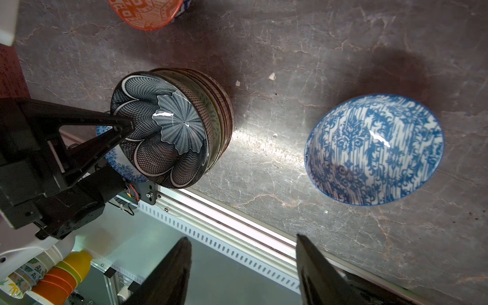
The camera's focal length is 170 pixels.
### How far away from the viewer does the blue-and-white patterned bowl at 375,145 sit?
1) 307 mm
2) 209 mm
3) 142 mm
2

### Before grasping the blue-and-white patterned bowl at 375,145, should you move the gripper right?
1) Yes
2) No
1

